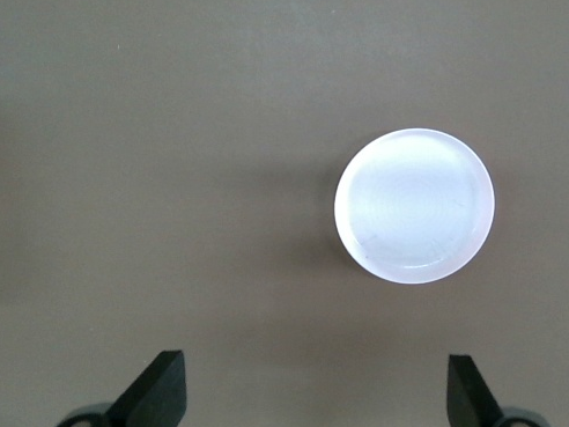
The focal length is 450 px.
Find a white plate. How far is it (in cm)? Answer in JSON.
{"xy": [414, 191], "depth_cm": 52.6}
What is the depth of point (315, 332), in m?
0.57
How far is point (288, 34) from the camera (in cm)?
49.2
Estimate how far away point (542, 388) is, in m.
0.59
